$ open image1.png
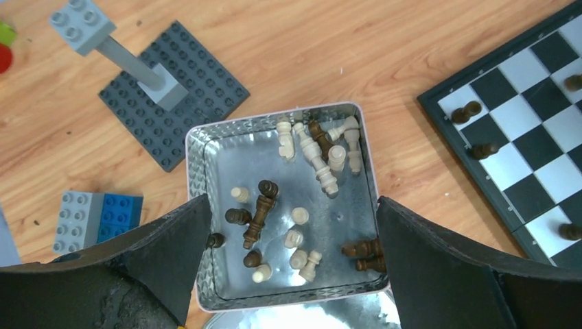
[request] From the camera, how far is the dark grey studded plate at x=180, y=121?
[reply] Looks like 330 mm.
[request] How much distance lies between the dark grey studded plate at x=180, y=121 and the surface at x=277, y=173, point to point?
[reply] They're about 124 mm apart.
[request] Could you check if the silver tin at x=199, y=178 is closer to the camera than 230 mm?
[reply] no
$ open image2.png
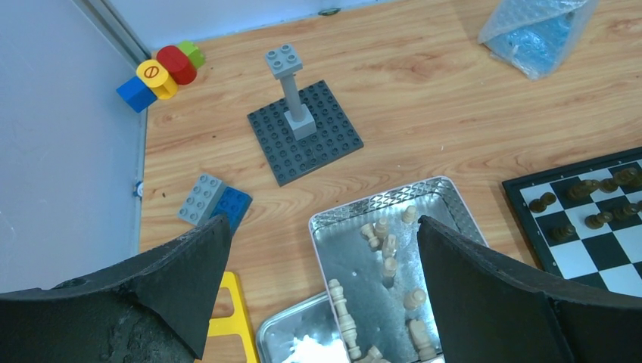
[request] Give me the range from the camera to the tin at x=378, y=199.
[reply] Maybe 393 mm.
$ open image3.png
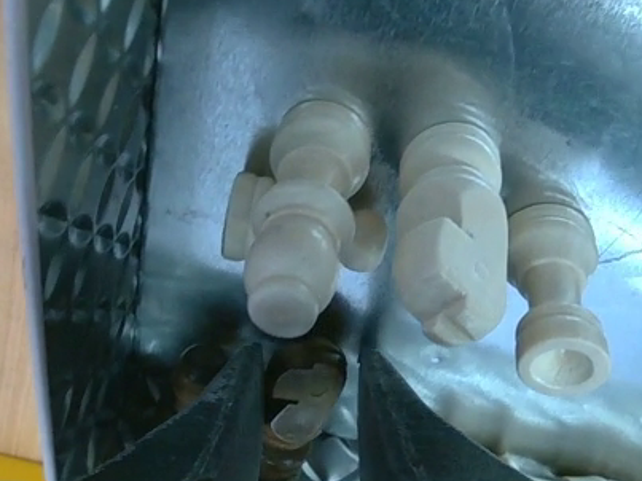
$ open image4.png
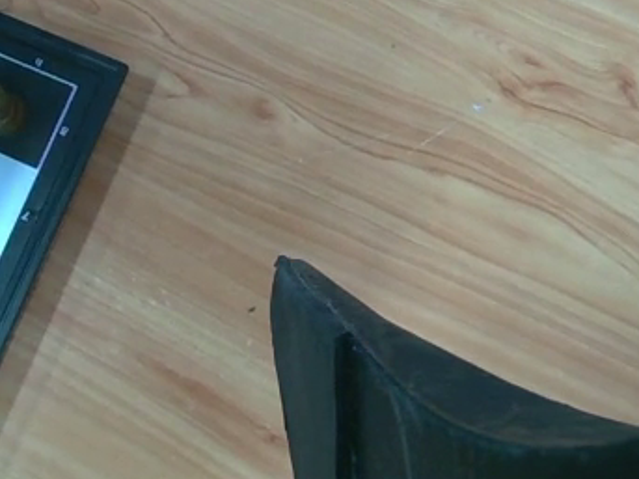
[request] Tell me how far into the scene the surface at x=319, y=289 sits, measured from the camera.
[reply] The depth is 124 mm.
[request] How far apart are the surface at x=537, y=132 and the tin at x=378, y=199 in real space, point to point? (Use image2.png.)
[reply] They're about 240 mm apart.
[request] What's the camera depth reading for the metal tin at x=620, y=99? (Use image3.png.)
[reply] It's roughly 112 mm from the lens.
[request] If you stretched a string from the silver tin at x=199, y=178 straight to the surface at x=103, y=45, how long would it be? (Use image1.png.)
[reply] Roughly 140 mm.
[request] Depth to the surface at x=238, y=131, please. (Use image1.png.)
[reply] 321 mm, roughly.
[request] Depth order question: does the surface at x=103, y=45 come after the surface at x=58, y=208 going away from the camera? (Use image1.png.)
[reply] no
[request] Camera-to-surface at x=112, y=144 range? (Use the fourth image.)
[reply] Roughly 314 mm from the viewpoint.
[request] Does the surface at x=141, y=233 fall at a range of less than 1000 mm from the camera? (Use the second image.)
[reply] yes
